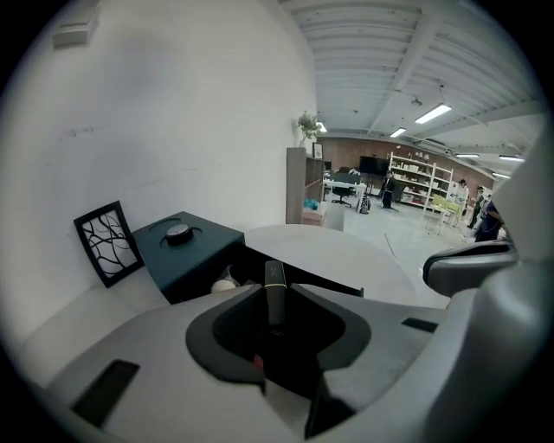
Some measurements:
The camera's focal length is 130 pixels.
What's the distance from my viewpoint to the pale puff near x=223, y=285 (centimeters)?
14.8 centimeters

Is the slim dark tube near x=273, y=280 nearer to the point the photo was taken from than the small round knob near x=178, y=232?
yes

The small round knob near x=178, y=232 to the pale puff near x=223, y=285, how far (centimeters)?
12.0 centimeters

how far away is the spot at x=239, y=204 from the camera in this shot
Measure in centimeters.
51.9 centimeters

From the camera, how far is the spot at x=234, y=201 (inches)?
19.3 inches

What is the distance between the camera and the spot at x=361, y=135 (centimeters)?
358.6 centimeters

